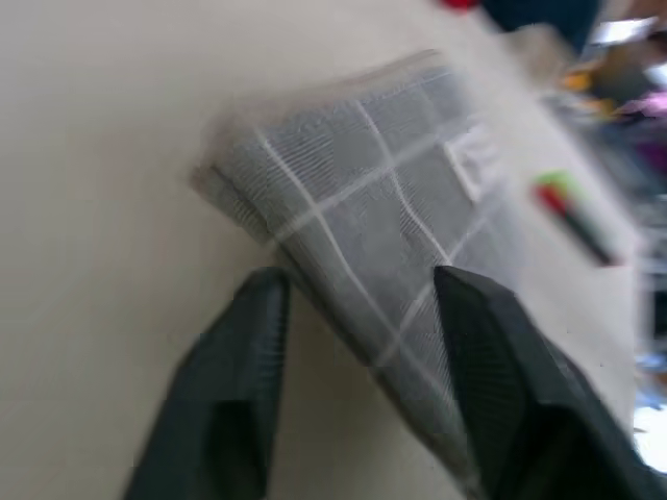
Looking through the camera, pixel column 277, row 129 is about 4 in away.
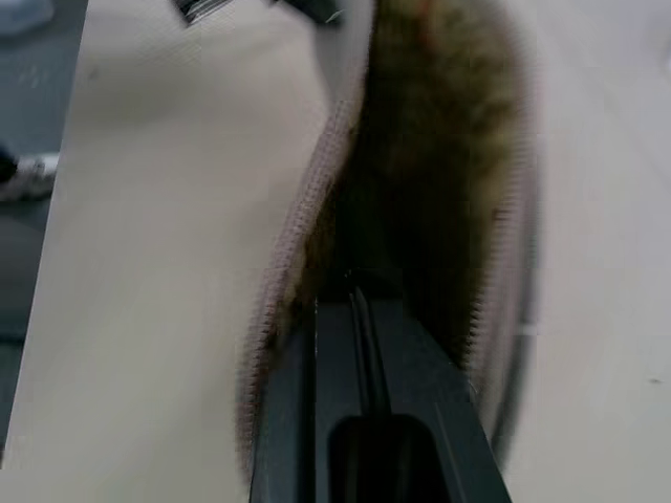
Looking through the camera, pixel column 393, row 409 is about 2 in away.
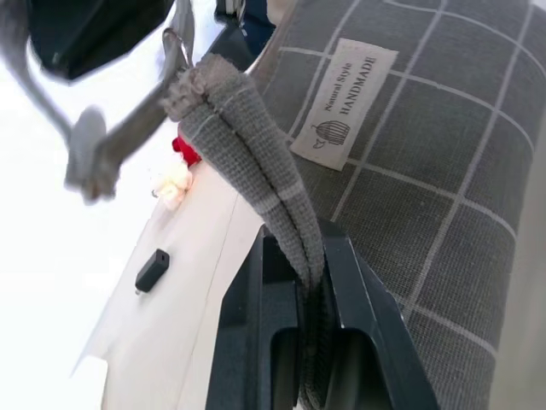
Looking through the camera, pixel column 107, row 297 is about 26 in away.
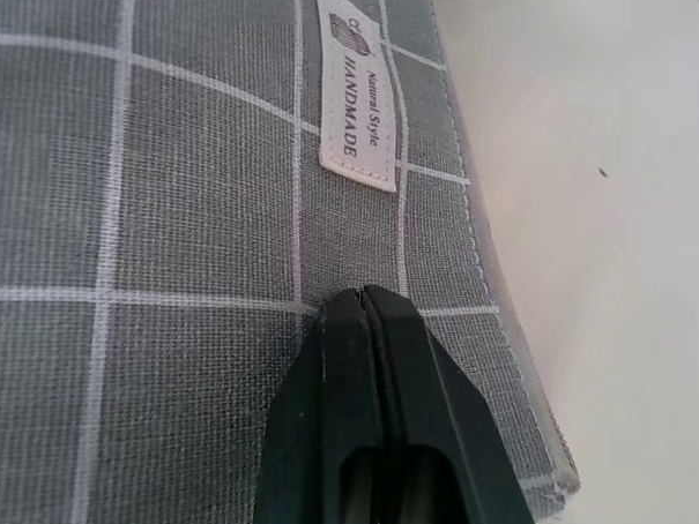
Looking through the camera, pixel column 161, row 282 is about 3 in away.
